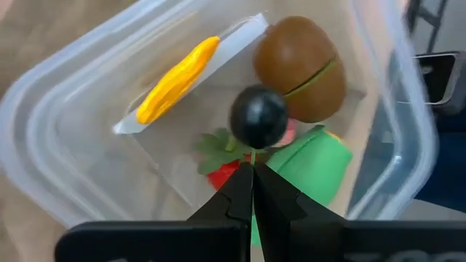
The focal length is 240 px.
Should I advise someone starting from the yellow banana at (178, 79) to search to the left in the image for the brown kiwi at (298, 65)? no
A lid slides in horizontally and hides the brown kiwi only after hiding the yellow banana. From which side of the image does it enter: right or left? left
